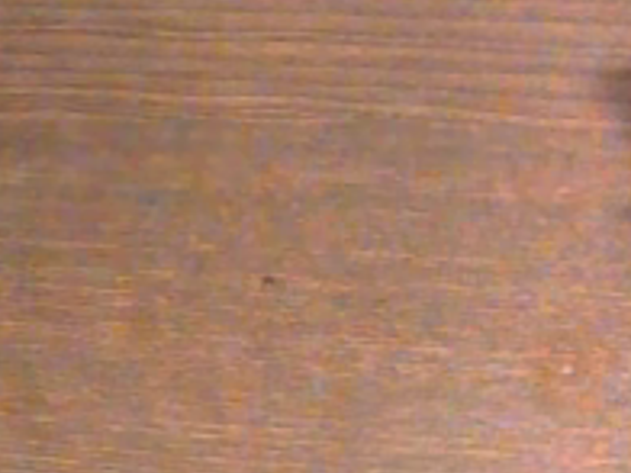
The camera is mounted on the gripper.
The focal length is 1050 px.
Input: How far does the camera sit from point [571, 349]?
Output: 0.360 m
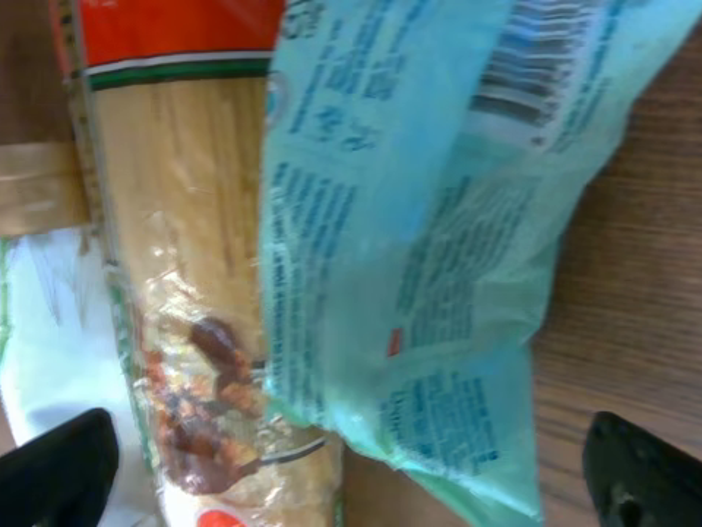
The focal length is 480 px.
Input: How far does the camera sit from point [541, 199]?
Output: 0.090 m
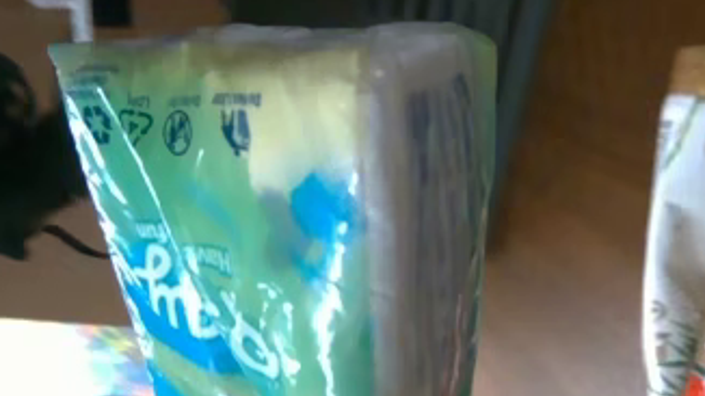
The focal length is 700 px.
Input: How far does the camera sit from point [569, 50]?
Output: 0.603 m
